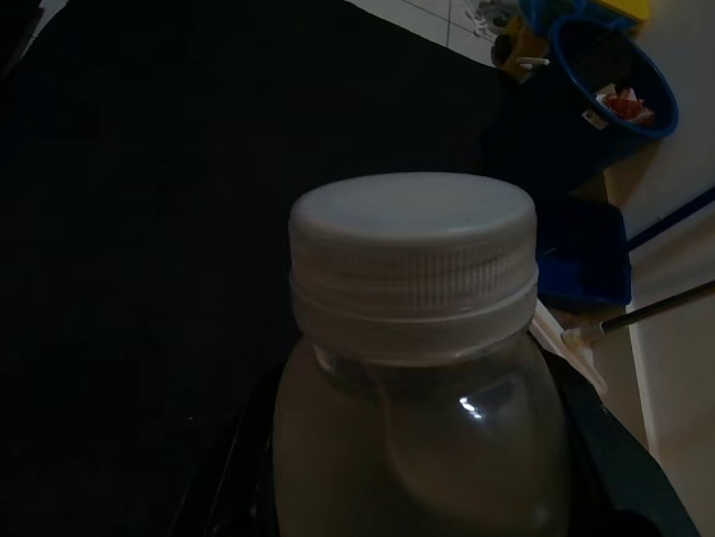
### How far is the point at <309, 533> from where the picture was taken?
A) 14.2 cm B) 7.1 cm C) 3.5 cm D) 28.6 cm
B

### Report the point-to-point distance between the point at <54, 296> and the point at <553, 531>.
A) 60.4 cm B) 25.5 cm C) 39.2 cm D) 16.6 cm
C

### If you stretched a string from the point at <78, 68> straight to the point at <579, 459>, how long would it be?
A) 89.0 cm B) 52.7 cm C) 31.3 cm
B

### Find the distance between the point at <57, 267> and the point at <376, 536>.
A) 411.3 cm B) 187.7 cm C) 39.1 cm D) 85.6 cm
C

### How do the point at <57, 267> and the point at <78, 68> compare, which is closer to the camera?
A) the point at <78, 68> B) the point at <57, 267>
B

